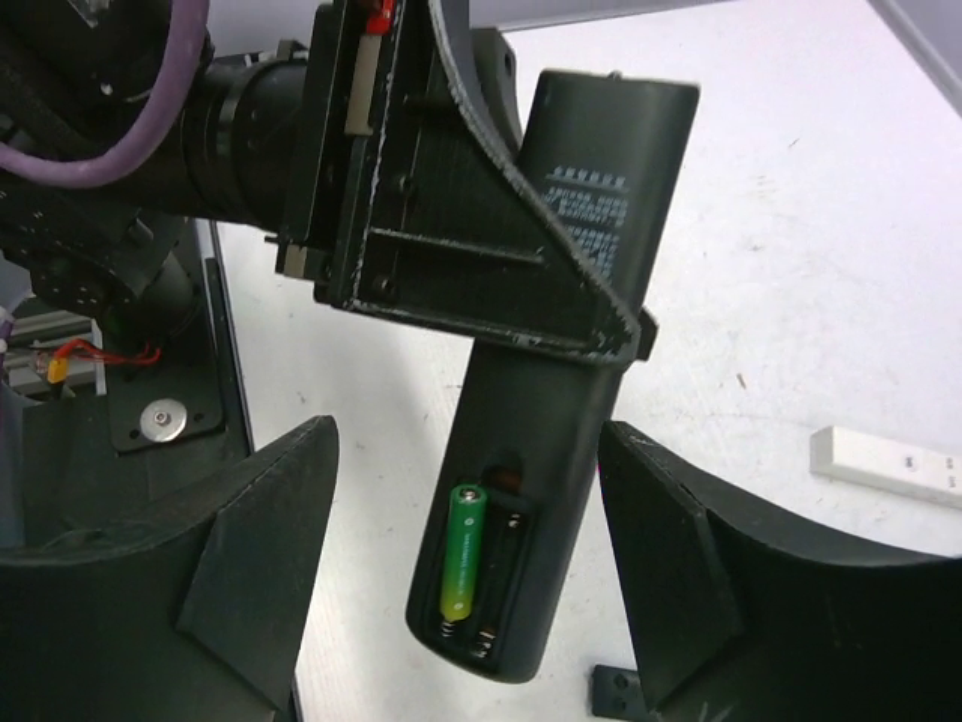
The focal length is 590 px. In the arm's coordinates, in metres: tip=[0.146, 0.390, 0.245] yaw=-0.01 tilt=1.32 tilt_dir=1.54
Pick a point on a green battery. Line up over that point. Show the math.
Green battery: pixel (469, 500)
Going straight down, the gripper lands at: (457, 478)
Gap right in the image ~ 0.003 m
Gap up in the image ~ -0.009 m
Image right, in the arm's axes = (cos(yaw), sin(yaw)) = (cos(-0.01), sin(-0.01)) = (1.000, -0.010)
Image up, in the arm's axes = (-sin(yaw), cos(yaw)) = (0.010, 1.000)
Move = gap right * image right + gap up * image up = 0.003 * (1.000, -0.010) + (-0.009) * (0.010, 1.000) = (0.003, -0.009) m
Goal = tip + move = (0.146, 0.390) + (0.003, -0.009) = (0.149, 0.381) m
Distance to move = sqrt(0.003**2 + (-0.009)**2) = 0.009 m
Lined up to begin with (within 0.02 m)? 0.009 < 0.02, so yes
